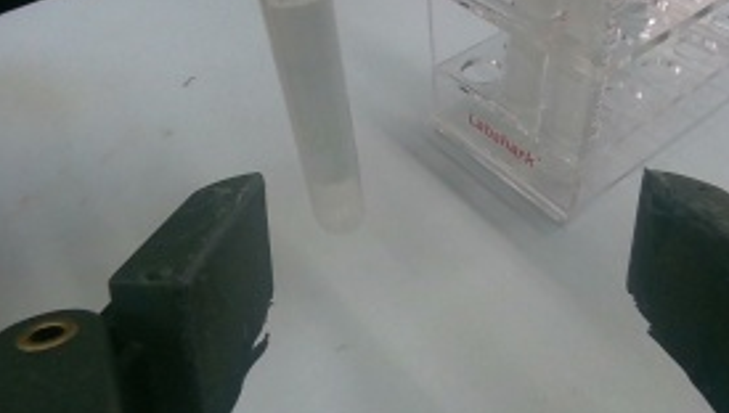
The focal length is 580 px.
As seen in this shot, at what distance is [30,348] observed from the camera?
0.070m

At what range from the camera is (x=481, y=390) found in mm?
176

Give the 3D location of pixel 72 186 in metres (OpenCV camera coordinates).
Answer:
(-0.128, -0.009, 0.264)

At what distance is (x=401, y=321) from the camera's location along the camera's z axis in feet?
0.644

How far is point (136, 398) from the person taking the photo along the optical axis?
7.3cm

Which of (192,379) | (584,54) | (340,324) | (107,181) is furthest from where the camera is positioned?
(107,181)

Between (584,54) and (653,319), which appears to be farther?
(584,54)

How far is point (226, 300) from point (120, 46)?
0.974 ft

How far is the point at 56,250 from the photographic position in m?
0.240

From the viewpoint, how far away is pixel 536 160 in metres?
0.210

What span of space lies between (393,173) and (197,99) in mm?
116

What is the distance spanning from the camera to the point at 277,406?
182 millimetres

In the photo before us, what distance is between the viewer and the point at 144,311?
0.240 feet

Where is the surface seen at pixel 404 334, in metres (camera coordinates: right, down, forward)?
(0.014, 0.043, 0.193)

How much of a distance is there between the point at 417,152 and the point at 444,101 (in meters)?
0.024

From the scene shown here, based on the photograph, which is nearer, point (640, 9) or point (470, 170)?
point (640, 9)

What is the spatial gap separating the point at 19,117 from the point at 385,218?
202 millimetres

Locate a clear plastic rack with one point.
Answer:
(629,46)
